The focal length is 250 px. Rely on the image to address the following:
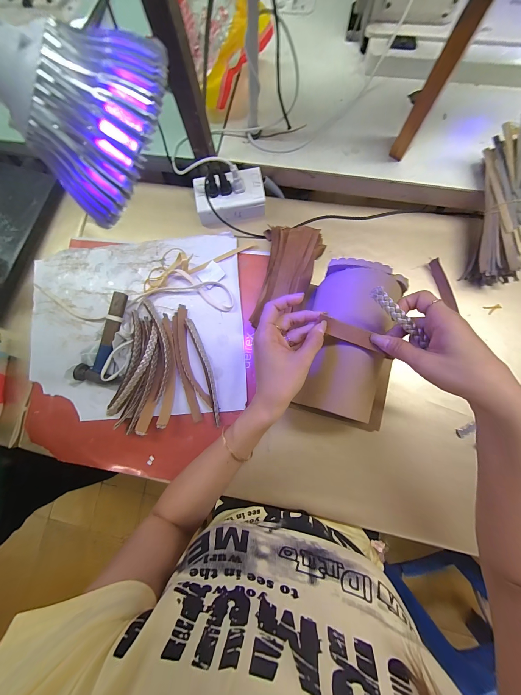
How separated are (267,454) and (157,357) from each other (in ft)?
0.791

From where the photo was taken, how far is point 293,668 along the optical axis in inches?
5.94

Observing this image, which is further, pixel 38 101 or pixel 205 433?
pixel 205 433

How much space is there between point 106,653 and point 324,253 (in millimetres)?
509

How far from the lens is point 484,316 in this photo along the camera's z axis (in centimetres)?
41.7

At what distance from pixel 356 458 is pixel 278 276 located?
12.09 inches

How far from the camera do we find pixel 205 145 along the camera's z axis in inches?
15.64

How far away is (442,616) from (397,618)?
1138 millimetres

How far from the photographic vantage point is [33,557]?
42.47 inches

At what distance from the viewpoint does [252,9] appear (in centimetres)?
31.7

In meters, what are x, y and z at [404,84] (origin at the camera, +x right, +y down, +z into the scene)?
(0.245, -0.451, 0.442)

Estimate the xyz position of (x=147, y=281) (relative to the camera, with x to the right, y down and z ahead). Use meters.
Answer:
(-0.208, -0.120, 0.456)

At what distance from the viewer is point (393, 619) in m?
0.199

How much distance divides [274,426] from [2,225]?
2.087ft

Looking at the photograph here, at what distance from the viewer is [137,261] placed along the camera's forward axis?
464 mm

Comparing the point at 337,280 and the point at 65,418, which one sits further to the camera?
the point at 65,418

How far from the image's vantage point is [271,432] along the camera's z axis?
0.399 m

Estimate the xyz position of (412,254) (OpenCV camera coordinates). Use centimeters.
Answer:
(26.3, -16.1, 44.6)

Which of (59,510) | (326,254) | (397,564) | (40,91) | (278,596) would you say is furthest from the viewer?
(59,510)

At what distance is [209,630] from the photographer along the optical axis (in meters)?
0.169

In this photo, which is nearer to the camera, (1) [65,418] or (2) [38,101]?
(2) [38,101]

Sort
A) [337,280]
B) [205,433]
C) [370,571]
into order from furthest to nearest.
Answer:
[205,433] > [337,280] > [370,571]

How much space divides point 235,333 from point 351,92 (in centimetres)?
48.4
